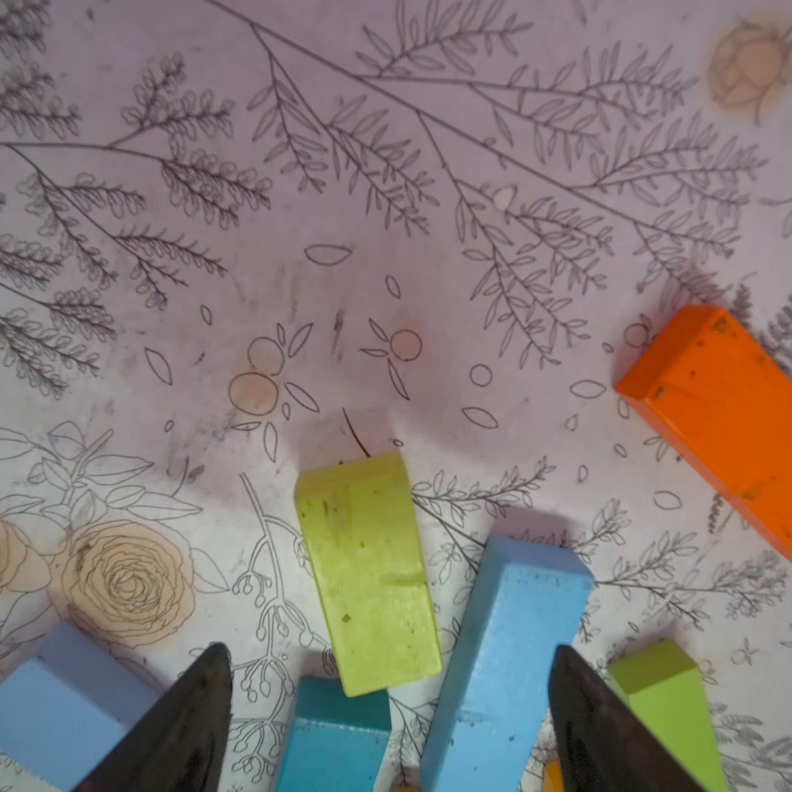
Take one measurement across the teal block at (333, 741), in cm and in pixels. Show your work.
Actual size ≈ 2.9 cm
Edges: (289, 732), (384, 752)
Apparent size = sqrt((384 - 289)^2 + (752 - 732)^2) = 97 px
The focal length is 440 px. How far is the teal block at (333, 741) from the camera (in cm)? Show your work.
Distance = focal length * actual size / apparent size = 440 * 2.9 / 97 = 13.2 cm
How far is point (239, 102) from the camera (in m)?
0.102
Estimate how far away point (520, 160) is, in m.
0.110
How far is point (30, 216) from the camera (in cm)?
10.4
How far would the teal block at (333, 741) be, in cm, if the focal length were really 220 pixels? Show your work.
Distance = focal length * actual size / apparent size = 220 * 2.9 / 97 = 6.6 cm
